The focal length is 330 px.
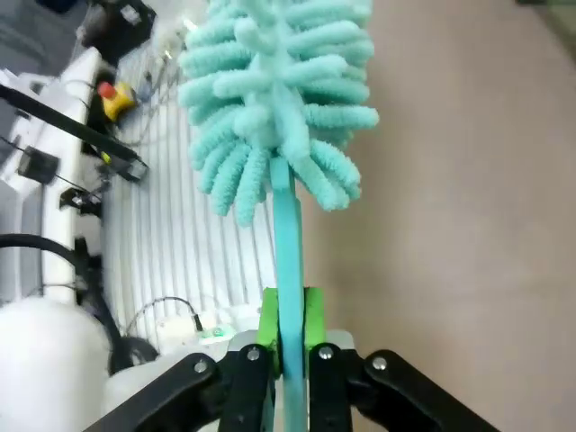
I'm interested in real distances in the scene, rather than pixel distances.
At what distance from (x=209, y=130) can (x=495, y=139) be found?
12.73 inches

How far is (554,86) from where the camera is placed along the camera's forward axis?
279 millimetres

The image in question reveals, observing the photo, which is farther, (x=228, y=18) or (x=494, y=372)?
(x=494, y=372)

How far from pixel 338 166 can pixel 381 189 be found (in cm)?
24.5

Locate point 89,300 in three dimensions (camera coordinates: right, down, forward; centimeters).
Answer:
(-42.5, 16.7, 59.0)

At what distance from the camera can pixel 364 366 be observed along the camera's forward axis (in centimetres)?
9.1

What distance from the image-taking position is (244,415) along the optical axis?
7.4 cm

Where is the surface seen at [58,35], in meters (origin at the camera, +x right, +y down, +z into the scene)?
(-2.544, -2.063, 2.521)

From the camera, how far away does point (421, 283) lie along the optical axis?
302 mm

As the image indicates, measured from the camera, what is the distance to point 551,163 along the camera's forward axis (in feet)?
0.884

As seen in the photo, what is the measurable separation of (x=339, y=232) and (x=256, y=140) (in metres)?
0.253

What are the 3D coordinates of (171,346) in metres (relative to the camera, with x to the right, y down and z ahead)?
(-0.213, 0.226, 0.536)

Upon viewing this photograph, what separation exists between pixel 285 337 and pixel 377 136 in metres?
0.294

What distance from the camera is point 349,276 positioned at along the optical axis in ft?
1.088

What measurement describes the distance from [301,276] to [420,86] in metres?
0.331

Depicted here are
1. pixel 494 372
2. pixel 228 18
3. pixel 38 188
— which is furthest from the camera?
pixel 38 188

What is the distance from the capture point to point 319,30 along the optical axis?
0.098m

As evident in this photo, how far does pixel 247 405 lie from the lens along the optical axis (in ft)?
0.253

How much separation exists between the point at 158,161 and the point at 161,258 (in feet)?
0.721

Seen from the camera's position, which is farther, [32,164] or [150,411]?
[32,164]

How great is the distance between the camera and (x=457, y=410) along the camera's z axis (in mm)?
68

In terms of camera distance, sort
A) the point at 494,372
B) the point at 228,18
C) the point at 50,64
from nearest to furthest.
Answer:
the point at 228,18
the point at 494,372
the point at 50,64

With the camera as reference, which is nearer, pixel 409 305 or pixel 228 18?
pixel 228 18
